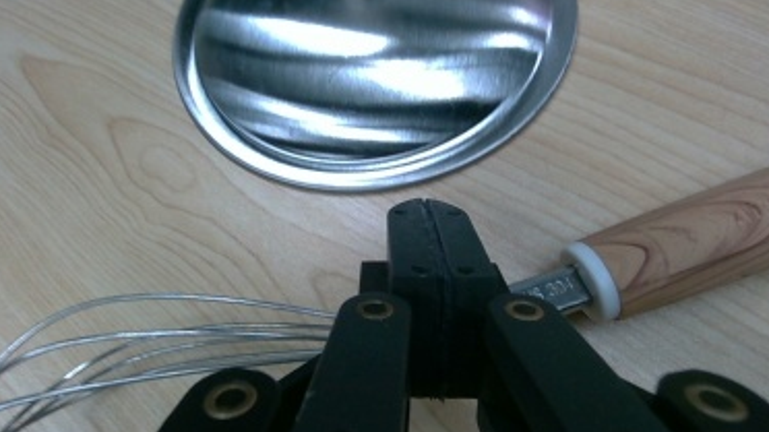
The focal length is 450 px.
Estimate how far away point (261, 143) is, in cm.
14.5
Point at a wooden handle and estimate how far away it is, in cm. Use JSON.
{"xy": [747, 224], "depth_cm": 10.5}
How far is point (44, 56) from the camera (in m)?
0.175
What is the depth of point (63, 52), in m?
0.175
